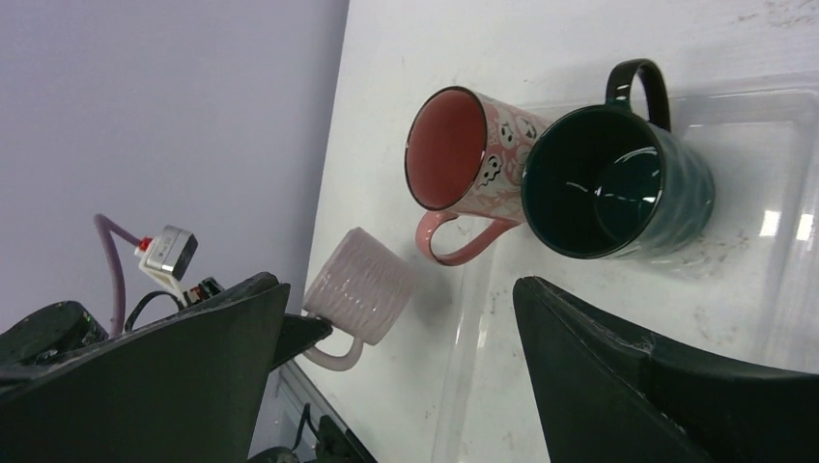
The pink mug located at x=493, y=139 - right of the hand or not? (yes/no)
yes
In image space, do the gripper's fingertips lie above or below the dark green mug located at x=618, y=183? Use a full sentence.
The gripper's fingertips appear below the dark green mug located at x=618, y=183 in the image.
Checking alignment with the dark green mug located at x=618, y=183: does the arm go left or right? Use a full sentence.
Relative to the gripper, the dark green mug located at x=618, y=183 is on the right.
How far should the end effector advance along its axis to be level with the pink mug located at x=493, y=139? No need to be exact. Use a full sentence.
Measured along the approach axis, the fingertips are short of the pink mug located at x=493, y=139 by 0.13 m.
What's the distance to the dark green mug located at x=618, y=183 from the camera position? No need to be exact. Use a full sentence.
The camera sees the dark green mug located at x=618, y=183 at a depth of 0.30 m.
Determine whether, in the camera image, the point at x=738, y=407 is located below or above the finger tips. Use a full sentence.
In the camera image, the point at x=738, y=407 is below the finger tips.
